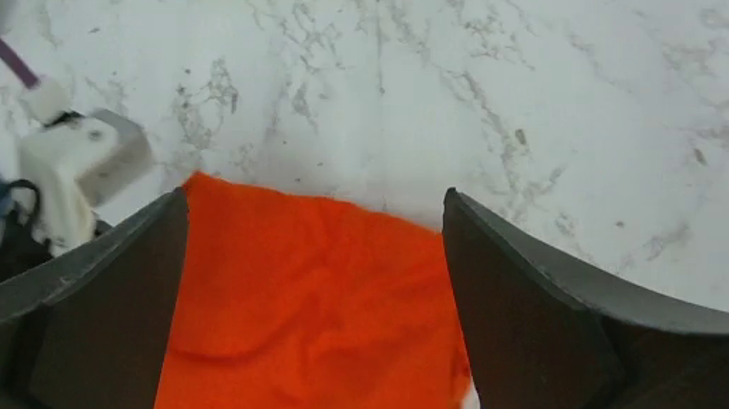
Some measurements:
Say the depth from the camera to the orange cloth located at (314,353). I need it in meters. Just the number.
0.386
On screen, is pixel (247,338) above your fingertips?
no
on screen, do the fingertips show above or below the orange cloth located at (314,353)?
above
